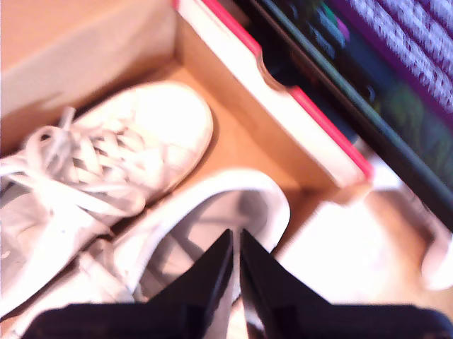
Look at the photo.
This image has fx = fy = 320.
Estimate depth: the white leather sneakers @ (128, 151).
Roughly 0.239 m

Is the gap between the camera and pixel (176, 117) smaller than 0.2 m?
No

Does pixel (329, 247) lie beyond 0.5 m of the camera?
No

